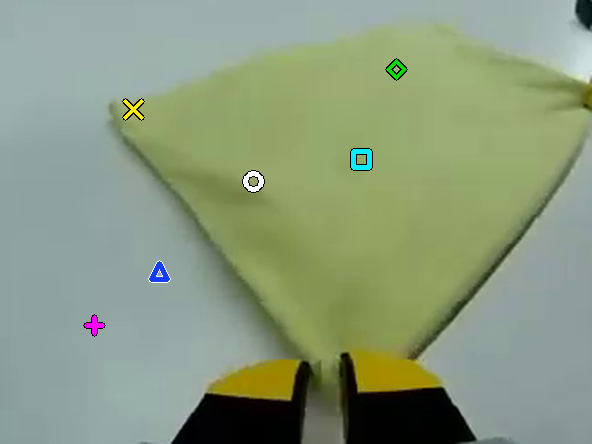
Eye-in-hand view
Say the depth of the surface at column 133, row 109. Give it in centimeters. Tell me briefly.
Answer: It's about 22.7 cm away.
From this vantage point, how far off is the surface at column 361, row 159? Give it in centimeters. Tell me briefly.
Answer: I'd say 20.4 cm.
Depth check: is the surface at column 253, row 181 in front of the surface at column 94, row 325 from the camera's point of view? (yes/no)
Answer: No
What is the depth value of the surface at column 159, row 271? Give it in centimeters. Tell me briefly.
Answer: Looks like 16.0 cm.
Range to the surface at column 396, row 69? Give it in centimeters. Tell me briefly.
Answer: It's about 28.3 cm away.
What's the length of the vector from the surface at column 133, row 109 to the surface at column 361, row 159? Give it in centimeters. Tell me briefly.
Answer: My estimate is 15.0 cm.
